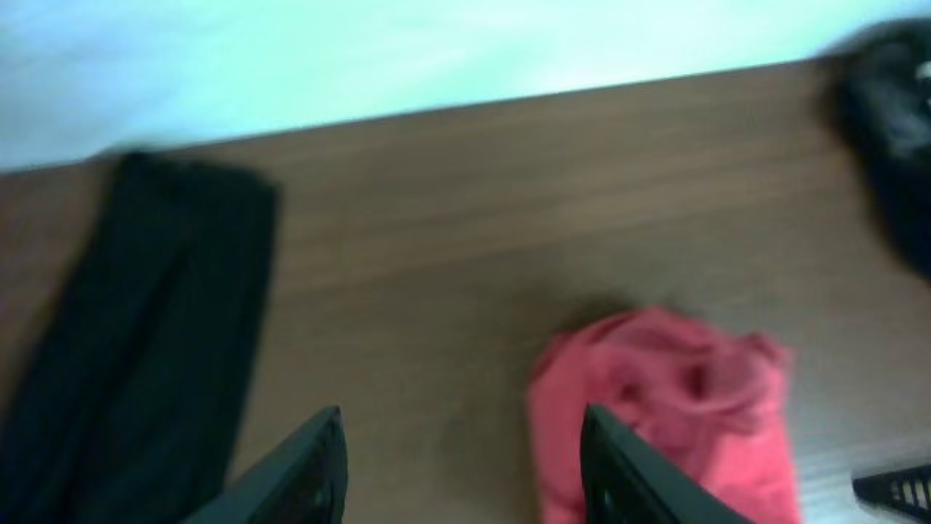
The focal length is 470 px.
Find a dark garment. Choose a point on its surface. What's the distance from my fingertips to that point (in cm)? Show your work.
Where the fingertips would meet: at (462, 430), depth ≈ 9.5 cm
Dark garment: at (118, 437), depth ≈ 33.2 cm
Ahead = object depth - fingertip depth = 33.2 - 9.5 = 23.7 cm
Right of the fingertips ≈ -24.7 cm
Down from the fingertips ≈ 9.0 cm
Straight-line distance = sqrt(ahead^2 + right^2 + down^2) = sqrt(23.7^2 + (-24.7)^2 + 9.0^2) = 35.4 cm
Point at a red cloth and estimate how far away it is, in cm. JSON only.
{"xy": [687, 380], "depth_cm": 32.5}
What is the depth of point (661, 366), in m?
0.332
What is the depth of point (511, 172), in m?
0.449
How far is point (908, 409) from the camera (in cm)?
43.5
